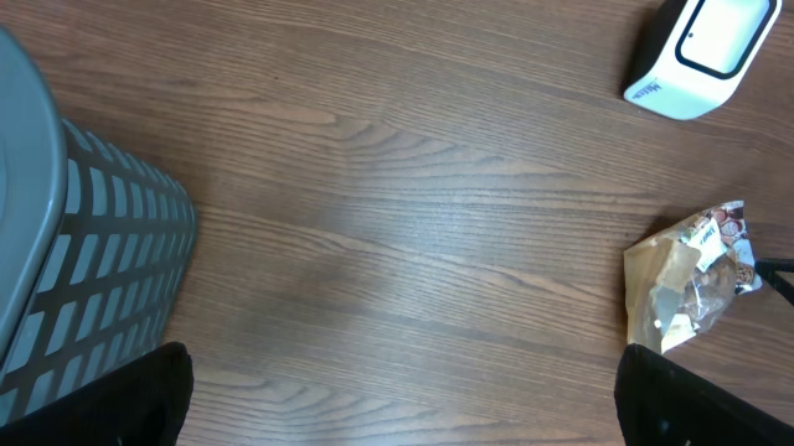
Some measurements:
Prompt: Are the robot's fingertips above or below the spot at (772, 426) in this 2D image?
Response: Above

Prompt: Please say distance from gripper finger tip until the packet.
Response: About 432 millimetres

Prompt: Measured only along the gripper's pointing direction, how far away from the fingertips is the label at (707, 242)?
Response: About 291 millimetres

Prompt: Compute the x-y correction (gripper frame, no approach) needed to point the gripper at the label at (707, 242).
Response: 317 millimetres to the right / 125 millimetres down

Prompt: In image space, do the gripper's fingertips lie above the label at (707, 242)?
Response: No

